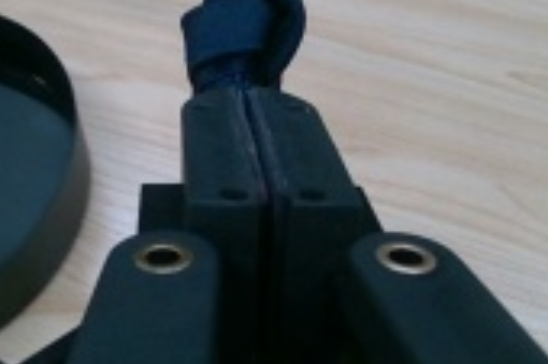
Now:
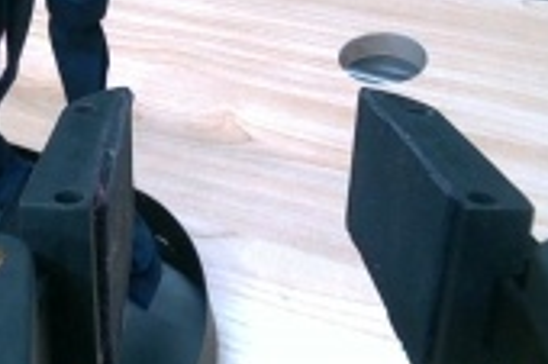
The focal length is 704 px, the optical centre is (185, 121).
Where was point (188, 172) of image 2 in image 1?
[74, 17]
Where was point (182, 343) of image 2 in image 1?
[53, 179]
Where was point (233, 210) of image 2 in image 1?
[119, 54]
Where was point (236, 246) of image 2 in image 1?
[120, 88]
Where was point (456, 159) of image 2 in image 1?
on the gripper
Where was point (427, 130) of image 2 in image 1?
on the gripper
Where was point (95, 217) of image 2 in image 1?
on the gripper
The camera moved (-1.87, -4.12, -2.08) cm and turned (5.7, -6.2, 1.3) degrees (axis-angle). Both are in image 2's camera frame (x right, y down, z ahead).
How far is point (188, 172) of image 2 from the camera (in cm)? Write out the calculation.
Same point in image 1: (74, 17)
Lens distortion: small
Without the rotation = (74, 17) rotated by (-5.7, 6.2, -1.3) degrees = (150, 90)
Shift in y = 90 − 172 = -82 px
Pixels from centre = 90 − 121 = -31 px
Depth = (focal length × move down − pixels from centre × move ahead) ÷ shift = (704 × (-4.12) − (-31) × (-2.08)) ÷ (-82) = (-2900.48 − 64.48) ÷ (-82) = -2964.96 ÷ (-82) = 36.2 cm
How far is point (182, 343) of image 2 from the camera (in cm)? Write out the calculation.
Same point in image 1: (53, 179)
Lens distortion: small
Without the rotation = (53, 179) rotated by (-5.7, 6.2, -1.3) degrees = (132, 251)
Shift in y = 251 − 343 = -92 px
Pixels from centre = 251 − 121 = 130 px
Depth = (focal length × move down − pixels from centre × move ahead) ÷ shift = (704 × (-4.12) − 130 × (-2.08)) ÷ (-92) = (-2900.48 − (-270.4)) ÷ (-92) = -2630.08 ÷ (-92) = 28.6 cm
